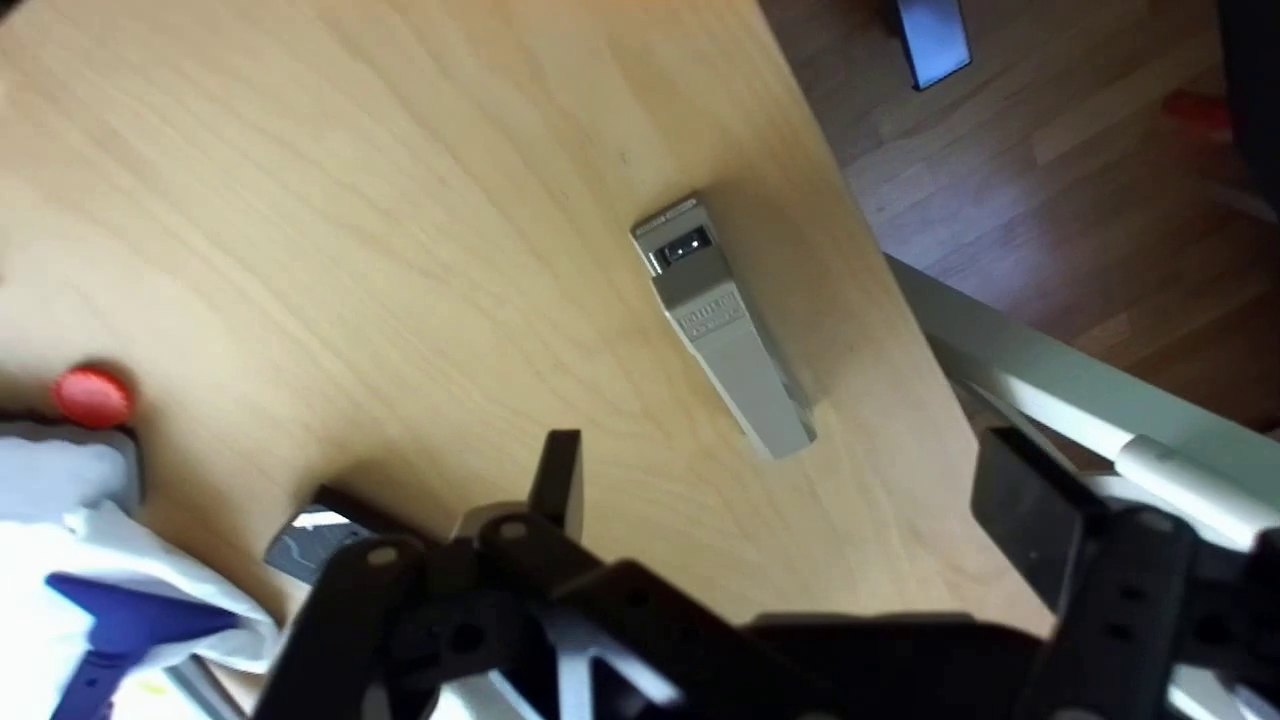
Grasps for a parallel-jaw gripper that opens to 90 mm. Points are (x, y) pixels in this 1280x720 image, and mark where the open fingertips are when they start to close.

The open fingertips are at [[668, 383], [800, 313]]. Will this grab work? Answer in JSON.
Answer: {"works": true}

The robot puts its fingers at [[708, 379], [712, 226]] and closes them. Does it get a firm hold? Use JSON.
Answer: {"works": false, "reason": "too_narrow"}

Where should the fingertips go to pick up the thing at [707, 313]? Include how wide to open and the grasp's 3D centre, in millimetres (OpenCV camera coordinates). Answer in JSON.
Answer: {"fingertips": [[683, 369], [780, 322]], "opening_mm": 53, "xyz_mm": [43, -9, 366]}

